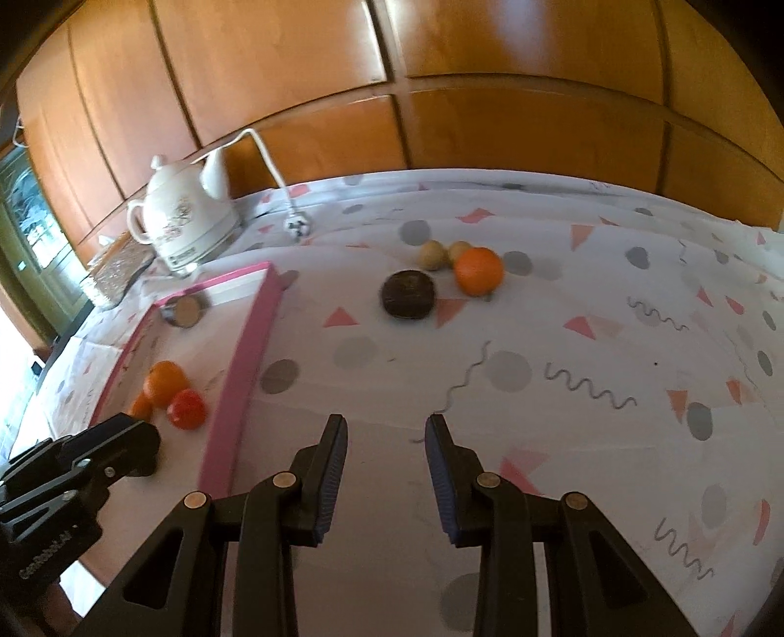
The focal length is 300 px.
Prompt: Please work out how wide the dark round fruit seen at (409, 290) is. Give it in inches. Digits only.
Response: 1.6

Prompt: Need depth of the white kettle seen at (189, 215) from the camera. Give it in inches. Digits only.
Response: 13.3

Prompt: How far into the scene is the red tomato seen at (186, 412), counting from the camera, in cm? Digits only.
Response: 17.5

